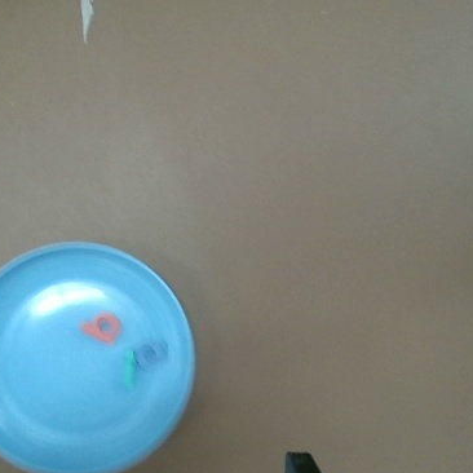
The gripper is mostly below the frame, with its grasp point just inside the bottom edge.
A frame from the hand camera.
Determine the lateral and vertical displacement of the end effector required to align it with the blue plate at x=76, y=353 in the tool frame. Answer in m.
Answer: 0.073m to the left / 0.032m down
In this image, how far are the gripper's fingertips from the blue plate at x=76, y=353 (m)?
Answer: 0.288m
